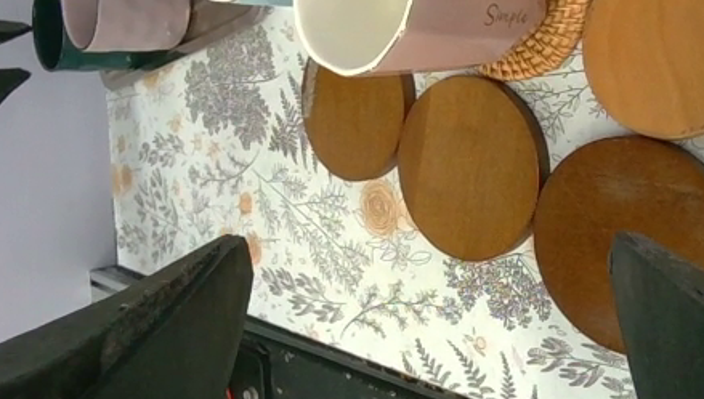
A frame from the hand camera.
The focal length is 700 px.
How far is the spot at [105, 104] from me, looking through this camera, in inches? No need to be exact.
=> 36 inches
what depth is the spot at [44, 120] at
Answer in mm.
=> 874 millimeters
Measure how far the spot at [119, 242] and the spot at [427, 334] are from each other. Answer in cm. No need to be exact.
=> 50 centimeters
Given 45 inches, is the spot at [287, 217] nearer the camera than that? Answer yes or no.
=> yes
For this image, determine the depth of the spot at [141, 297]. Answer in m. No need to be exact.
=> 0.11 meters
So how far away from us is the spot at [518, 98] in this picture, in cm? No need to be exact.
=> 38 centimeters
